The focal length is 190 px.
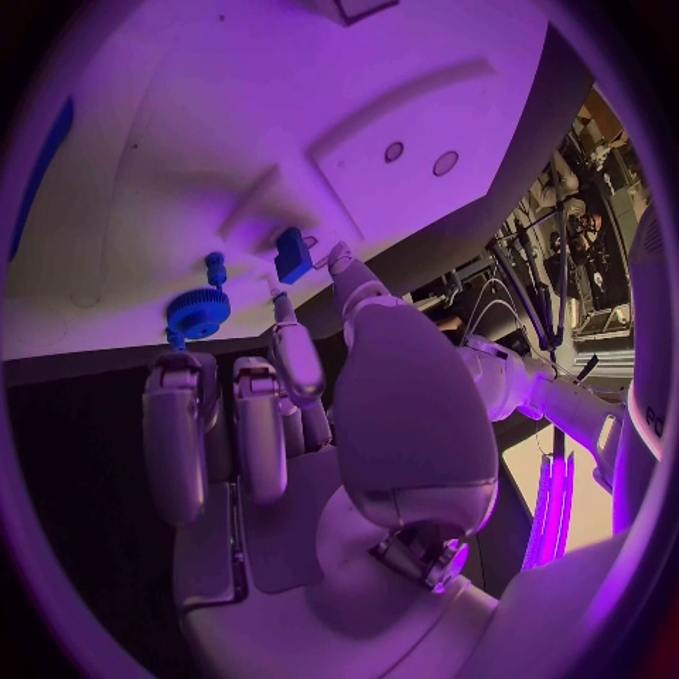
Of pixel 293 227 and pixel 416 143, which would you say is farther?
pixel 293 227

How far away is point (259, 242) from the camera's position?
4.53 inches

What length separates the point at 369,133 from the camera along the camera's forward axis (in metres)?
0.07

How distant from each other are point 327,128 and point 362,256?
146mm

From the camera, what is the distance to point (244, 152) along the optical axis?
6.5 cm

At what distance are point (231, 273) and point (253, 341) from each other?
22.2cm

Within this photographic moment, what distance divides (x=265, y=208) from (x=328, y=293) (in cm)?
19.8

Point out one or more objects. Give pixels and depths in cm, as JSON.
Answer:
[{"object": "small blue peg", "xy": [215, 263], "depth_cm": 11.1}, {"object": "small blue block", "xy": [292, 255], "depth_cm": 11.5}]

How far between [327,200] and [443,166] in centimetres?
9.0

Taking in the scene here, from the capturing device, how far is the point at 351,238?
166 millimetres

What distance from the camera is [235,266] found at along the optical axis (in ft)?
0.44

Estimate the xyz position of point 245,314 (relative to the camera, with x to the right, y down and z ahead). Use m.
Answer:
(-0.112, -0.025, 0.224)

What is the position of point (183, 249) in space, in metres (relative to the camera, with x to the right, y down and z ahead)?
(-0.094, -0.045, 0.092)

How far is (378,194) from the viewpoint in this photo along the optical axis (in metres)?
0.12

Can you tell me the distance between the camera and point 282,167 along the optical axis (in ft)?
0.27

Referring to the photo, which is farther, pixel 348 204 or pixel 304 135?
pixel 348 204

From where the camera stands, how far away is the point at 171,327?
13.6cm
